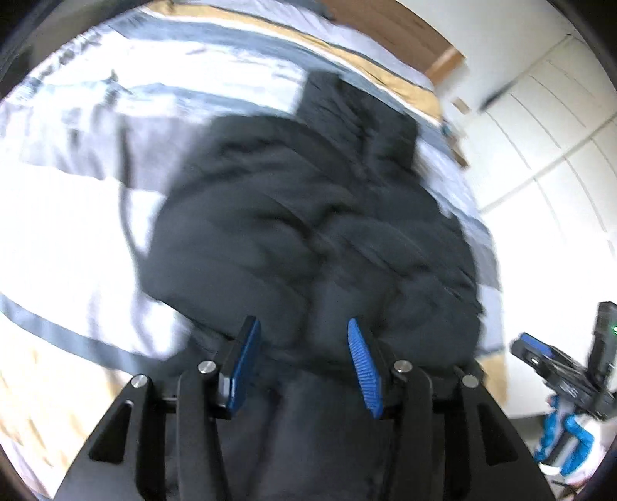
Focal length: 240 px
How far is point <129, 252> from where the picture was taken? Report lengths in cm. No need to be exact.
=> 20 cm
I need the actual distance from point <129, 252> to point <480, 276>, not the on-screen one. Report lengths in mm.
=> 767 mm
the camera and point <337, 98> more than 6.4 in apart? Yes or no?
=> yes
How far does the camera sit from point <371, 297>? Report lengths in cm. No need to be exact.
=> 20 cm
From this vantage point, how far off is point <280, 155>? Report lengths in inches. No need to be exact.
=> 9 in
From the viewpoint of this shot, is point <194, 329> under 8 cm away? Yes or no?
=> no
